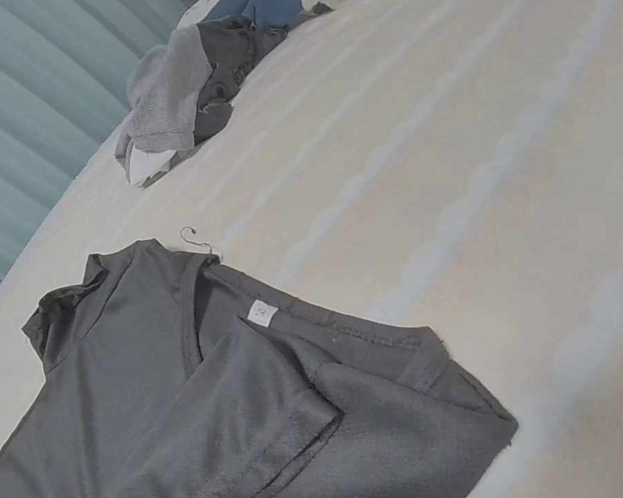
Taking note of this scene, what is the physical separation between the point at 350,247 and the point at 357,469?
0.116 m

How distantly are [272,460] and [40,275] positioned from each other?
754 millimetres

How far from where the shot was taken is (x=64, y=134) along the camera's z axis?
133.3cm

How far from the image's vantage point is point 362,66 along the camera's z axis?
1.110 feet

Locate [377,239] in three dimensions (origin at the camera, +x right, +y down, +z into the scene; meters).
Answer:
(0.035, -0.005, 0.195)

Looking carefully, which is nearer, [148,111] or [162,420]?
[162,420]

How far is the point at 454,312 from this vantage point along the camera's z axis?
14.7 centimetres

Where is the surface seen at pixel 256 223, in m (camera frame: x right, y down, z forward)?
(-0.040, -0.019, 0.266)

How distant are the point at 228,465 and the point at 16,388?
0.438 meters

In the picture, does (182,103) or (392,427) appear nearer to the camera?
(392,427)

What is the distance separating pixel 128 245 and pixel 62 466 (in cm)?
25.6

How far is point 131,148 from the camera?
0.491m

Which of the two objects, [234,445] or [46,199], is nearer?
[234,445]

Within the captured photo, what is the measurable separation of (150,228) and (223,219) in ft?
0.418

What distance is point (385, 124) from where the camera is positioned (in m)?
0.259

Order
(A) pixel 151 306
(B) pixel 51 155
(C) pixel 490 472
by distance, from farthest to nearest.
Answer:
(B) pixel 51 155 > (A) pixel 151 306 > (C) pixel 490 472

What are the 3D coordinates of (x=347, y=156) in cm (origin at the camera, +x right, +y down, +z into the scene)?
(2.6, -6.4, 25.8)

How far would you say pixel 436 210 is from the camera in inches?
7.34

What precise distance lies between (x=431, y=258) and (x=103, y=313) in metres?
0.294

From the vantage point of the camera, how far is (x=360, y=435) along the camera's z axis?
0.411 feet

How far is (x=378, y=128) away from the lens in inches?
10.27

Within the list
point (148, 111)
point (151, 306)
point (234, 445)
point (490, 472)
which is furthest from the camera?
point (148, 111)

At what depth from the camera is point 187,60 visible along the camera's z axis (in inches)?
17.46
